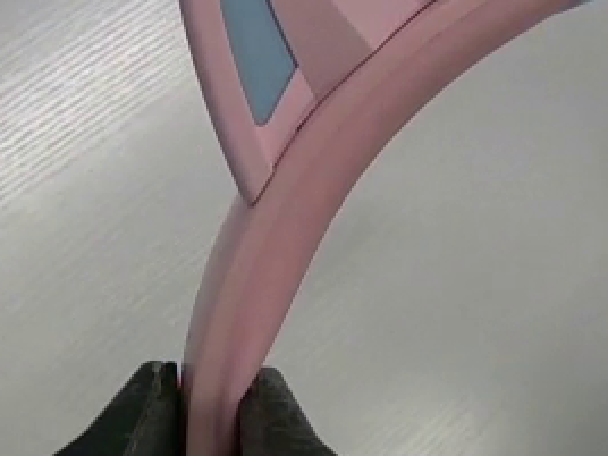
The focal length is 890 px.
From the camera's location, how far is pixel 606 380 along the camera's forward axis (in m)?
0.453

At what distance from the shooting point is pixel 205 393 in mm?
125

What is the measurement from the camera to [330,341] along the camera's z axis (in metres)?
0.407

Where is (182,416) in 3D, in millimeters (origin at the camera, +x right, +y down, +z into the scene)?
(-18, 28, 129)

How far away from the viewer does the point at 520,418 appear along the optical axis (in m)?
0.431

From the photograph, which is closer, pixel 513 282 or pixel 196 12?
pixel 196 12

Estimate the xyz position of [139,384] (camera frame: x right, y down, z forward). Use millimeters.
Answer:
(-25, 24, 132)

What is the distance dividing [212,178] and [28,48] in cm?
9.9

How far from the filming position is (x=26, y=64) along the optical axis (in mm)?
389

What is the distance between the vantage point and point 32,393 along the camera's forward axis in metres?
0.357

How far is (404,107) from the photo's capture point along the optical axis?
4.96 inches

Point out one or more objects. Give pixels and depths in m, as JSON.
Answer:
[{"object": "headband", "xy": [296, 171], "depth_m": 0.123}]

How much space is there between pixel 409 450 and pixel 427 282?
0.263ft

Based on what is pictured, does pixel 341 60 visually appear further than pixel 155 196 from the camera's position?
No

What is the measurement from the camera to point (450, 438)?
1.364 feet

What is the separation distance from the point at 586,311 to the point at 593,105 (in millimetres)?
113

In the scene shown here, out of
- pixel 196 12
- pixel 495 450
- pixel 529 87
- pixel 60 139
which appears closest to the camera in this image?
pixel 196 12
